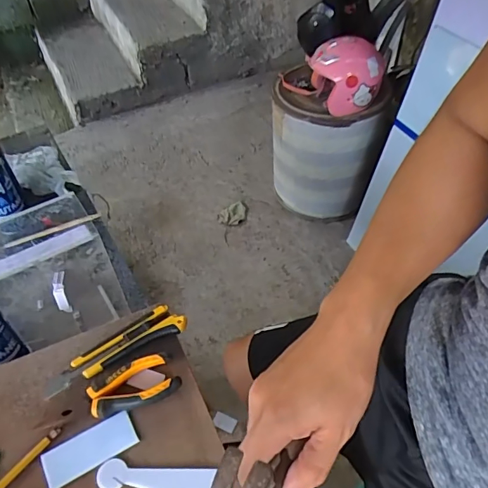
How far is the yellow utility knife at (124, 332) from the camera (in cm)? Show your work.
Edge pixels: (69, 368), (167, 305)
Real size across the line of sight ≈ 13.7 cm
Apparent size = √((167 - 69)² + (368 - 305)²) = 117 px
Focal length ≈ 450 px
Distance from the camera = focal length × real size / apparent size = 450 × 13.7 / 117 = 52.7 cm
